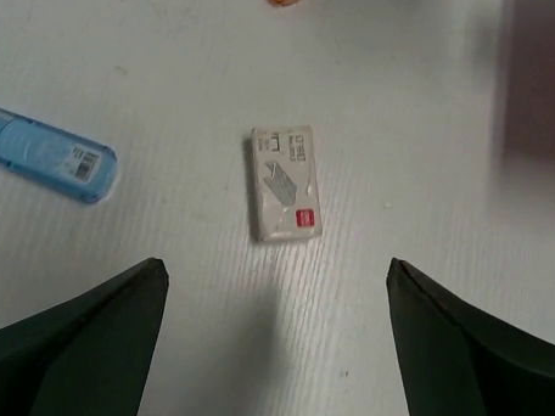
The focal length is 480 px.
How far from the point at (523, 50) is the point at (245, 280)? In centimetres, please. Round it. 22
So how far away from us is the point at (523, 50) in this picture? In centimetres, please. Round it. 29
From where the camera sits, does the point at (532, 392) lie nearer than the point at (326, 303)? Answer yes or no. yes
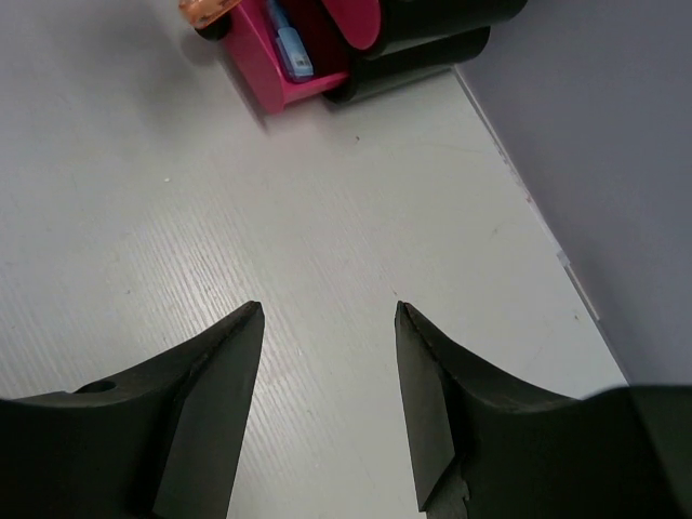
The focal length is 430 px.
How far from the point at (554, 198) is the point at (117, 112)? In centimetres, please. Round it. 44
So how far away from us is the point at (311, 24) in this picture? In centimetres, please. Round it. 37
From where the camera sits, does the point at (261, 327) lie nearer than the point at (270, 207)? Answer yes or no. yes
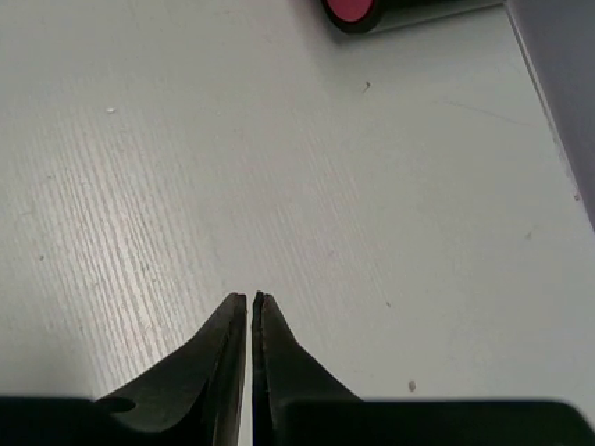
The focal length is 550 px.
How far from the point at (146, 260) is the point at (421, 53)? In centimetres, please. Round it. 26
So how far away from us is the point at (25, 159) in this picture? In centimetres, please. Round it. 28
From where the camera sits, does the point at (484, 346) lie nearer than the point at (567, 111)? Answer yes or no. yes
